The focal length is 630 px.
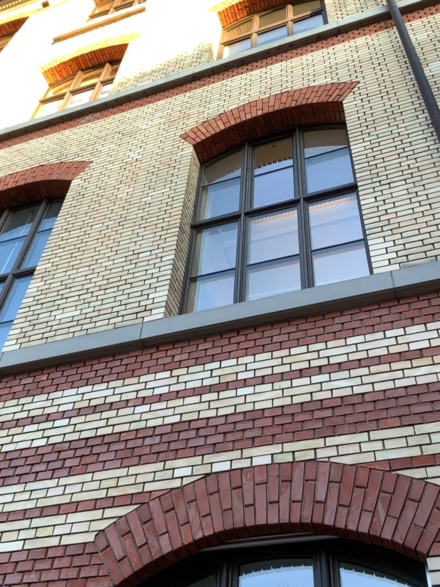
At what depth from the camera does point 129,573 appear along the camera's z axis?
3.64 metres

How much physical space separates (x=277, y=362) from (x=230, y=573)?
1.40 meters

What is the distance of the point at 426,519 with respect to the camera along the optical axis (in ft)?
10.5

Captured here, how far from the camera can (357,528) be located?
3.32 m

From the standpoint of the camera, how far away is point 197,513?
3.70 meters

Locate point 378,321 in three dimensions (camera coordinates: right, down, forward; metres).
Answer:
(1.08, 0.19, 4.31)

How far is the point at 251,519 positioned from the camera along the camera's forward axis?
356 cm

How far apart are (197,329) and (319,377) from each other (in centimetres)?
111

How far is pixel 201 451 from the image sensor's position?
13.2 ft

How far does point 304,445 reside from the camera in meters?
3.79

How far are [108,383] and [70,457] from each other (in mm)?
648

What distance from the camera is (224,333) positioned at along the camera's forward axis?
15.5ft

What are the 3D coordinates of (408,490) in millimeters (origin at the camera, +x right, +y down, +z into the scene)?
(1006, 1050, 3360)

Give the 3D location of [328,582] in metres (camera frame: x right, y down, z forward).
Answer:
(0.58, 1.53, 3.34)

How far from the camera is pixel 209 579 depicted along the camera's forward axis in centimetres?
374

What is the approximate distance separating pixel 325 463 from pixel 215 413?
0.88 meters
